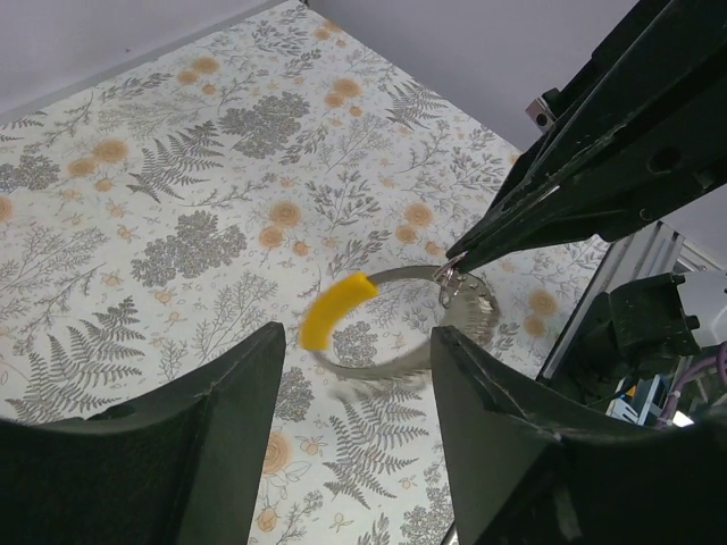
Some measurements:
Operator: How far must I translate sideways so my jaws align with the yellow key at <335, 309>? [cm]
Robot: left: 0.9 cm
Operator: Give me the range from the camera to the yellow key at <335, 309>.
A. 11.8 cm B. 4.5 cm C. 19.2 cm D. 7.3 cm
Robot: C
